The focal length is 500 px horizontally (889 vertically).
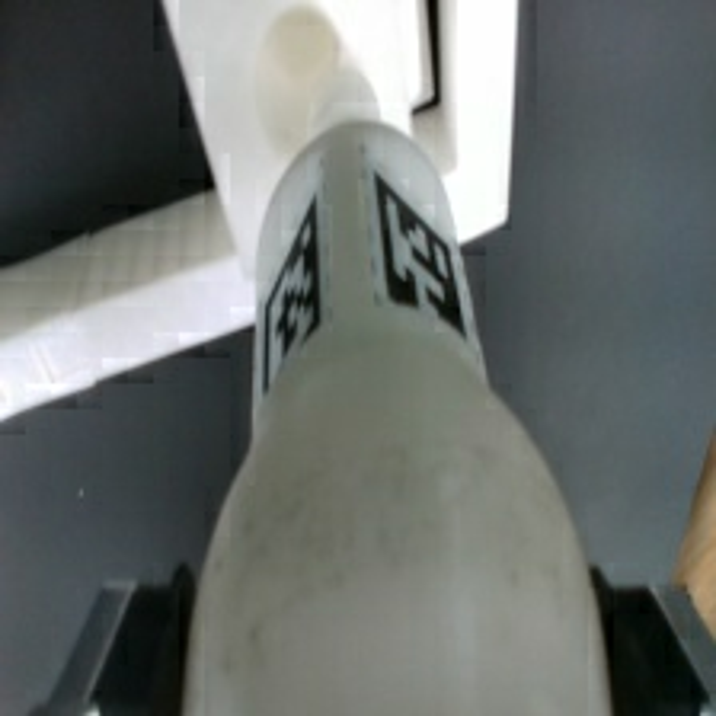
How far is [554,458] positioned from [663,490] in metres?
0.091

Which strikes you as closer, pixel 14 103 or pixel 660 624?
pixel 660 624

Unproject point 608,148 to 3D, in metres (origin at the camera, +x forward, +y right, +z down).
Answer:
(0.234, 0.114, -0.053)

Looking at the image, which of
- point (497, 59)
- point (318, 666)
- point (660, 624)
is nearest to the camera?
point (318, 666)

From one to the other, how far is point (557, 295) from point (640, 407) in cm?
8.7

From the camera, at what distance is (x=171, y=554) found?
29.9cm

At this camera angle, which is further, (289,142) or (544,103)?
(544,103)

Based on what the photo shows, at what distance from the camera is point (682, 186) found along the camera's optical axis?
249 mm

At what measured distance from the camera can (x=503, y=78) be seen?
18.1cm

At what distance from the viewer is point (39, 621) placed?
1.006 ft

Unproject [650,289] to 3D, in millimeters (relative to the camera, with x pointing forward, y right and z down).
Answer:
(272, 154, -19)

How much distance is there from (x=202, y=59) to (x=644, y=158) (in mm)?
205

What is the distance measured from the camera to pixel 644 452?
0.325 m

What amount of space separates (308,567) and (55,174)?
0.188m

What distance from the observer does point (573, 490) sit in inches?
13.02

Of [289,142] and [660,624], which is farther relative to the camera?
[289,142]

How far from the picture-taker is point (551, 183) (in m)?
0.237

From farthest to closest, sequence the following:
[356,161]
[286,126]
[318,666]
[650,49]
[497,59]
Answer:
[650,49] > [497,59] > [286,126] > [356,161] > [318,666]

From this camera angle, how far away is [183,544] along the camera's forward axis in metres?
0.298

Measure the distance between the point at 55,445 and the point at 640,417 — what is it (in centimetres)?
33.1

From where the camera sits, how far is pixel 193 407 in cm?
25.9

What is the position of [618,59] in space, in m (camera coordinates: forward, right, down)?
(0.218, 0.110, -0.071)
